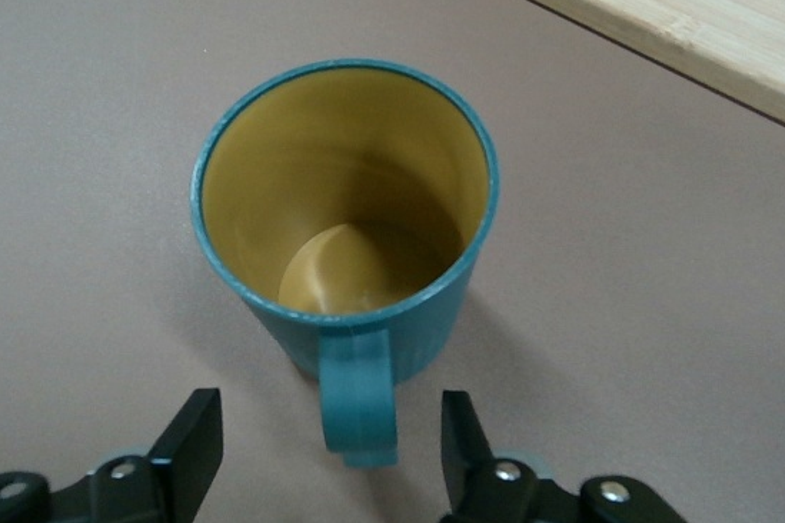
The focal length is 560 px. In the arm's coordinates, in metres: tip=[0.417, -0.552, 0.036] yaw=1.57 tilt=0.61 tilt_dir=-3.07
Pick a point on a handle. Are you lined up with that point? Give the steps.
Handle: at (361, 413)
Where the gripper would land if it went straight down: (330, 435)
Error right in the image ~ 0.011 m
Error up in the image ~ -0.001 m
Image right, in the arm's axes = (cos(yaw), sin(yaw)) = (cos(1.57), sin(1.57)) = (0.001, 1.000)
Image up, in the arm's axes = (-sin(yaw), cos(yaw)) = (-1.000, 0.001)
Move = error right * image right + error up * image up = 0.011 * (0.001, 1.000) + (-0.001) * (-1.000, 0.001) = (0.001, 0.011) m
Goal = tip + move = (0.417, -0.552) + (0.001, 0.011) = (0.418, -0.541) m
Length of the move = sqrt(0.001**2 + 0.011**2) = 0.011 m
Lined up (within 0.02 m)? 0.011 < 0.02, so yes
